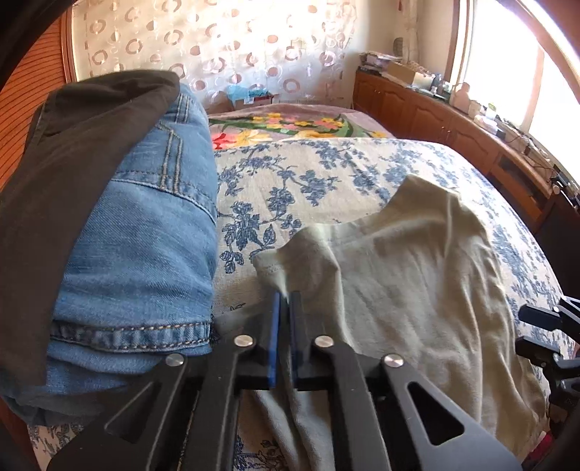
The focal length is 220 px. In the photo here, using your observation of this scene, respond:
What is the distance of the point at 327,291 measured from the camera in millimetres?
129

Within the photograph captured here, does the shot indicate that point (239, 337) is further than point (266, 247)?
No

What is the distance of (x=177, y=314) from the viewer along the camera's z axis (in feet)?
0.250

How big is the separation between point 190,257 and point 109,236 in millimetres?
37

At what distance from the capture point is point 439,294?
12.7 centimetres

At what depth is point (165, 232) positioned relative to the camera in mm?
84

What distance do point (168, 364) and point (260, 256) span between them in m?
0.097

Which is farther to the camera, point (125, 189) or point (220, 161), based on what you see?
point (220, 161)

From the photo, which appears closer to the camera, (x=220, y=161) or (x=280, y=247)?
(x=280, y=247)

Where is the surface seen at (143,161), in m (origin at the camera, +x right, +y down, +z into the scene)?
(-0.076, -0.044, 0.098)

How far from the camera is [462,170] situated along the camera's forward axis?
26.9 cm

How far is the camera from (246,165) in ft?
0.728

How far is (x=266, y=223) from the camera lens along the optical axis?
173mm

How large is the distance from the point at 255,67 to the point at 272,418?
6.585 ft

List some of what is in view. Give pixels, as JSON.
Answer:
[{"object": "dark garment", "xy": [73, 163]}]

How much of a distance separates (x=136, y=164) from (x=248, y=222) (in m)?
0.098

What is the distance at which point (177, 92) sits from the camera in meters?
0.139

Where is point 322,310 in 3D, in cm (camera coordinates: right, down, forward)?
(2.2, 3.8, 12.3)
